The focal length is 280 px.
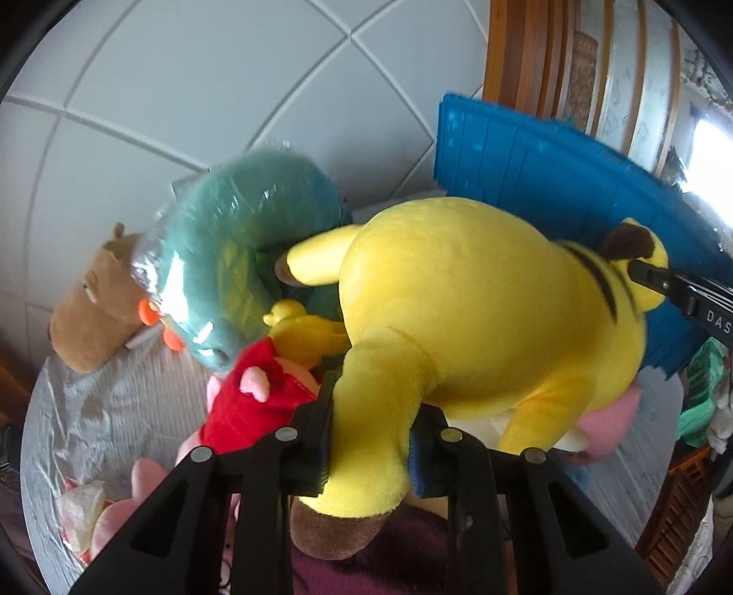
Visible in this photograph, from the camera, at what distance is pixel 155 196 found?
1.316 ft

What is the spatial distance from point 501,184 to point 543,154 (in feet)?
0.324

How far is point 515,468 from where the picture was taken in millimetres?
66

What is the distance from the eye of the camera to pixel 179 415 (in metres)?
0.299

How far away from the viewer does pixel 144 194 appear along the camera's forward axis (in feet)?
1.249

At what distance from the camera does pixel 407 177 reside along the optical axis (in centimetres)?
74.8

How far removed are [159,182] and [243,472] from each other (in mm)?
565

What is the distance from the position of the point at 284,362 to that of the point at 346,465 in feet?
0.395

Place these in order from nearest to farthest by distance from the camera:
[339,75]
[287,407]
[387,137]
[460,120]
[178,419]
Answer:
[287,407] → [178,419] → [460,120] → [339,75] → [387,137]

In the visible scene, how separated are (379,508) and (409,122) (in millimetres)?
796

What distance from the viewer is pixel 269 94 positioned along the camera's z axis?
0.406 m

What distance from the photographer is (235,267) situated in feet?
0.726

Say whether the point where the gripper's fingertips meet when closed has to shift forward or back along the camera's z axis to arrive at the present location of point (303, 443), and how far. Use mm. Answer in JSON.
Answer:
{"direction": "back", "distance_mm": 55}

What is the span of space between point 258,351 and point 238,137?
0.476m

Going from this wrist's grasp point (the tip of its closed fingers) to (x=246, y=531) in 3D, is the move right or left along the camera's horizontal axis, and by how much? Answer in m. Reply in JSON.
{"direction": "left", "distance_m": 0.025}

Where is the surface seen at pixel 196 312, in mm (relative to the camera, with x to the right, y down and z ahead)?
(-138, 3, 201)

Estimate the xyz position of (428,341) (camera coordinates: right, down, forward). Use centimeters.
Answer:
(2.4, 1.2, 10.8)

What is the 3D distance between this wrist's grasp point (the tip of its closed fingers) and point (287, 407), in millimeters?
69

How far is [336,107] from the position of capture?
0.502 metres

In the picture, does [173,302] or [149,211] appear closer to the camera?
[173,302]

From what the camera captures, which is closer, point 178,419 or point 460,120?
point 178,419

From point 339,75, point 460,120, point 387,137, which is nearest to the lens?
point 460,120

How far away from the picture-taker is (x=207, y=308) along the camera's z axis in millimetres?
205

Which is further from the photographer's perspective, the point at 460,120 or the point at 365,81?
the point at 365,81

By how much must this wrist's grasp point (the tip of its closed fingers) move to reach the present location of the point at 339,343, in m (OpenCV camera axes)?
(-0.022, -0.006, 0.109)

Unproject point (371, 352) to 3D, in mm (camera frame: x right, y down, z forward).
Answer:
(2, 15, 101)

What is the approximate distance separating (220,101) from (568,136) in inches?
22.32
